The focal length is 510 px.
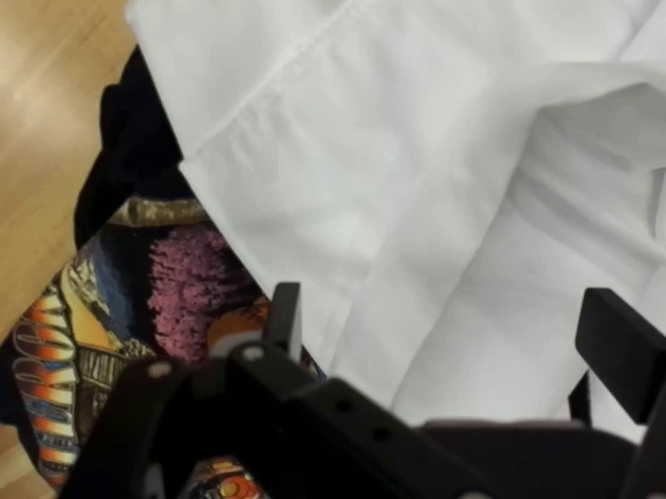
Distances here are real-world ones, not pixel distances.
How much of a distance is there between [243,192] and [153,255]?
0.056 m

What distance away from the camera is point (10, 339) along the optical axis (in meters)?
0.330

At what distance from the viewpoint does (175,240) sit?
241 millimetres

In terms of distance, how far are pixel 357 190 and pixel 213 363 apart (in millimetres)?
121

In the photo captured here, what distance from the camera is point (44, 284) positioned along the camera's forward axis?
0.361 m

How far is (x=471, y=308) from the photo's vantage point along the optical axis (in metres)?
0.240

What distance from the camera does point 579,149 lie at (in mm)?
199

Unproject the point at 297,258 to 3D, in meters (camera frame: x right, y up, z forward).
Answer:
(-0.016, -0.004, 0.233)

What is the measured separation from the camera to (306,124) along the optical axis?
0.700 ft

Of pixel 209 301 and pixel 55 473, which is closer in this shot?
pixel 209 301

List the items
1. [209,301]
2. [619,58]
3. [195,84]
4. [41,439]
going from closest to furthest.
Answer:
[619,58], [195,84], [209,301], [41,439]

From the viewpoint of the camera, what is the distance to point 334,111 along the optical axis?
21.1 centimetres

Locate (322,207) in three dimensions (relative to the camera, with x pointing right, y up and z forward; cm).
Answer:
(-0.5, 1.9, 22.4)

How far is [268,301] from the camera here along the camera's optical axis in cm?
25.7

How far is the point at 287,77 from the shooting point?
0.684 feet

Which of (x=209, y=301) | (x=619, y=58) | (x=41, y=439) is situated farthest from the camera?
(x=41, y=439)

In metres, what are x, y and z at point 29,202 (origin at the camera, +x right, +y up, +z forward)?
(-0.195, 0.030, 0.335)

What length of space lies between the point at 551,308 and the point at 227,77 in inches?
6.91

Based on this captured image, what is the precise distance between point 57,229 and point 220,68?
7.72 inches

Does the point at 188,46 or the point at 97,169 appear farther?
the point at 97,169

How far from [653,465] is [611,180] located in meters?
0.155

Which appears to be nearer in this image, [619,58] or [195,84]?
[619,58]

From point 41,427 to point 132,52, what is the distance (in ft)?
0.779
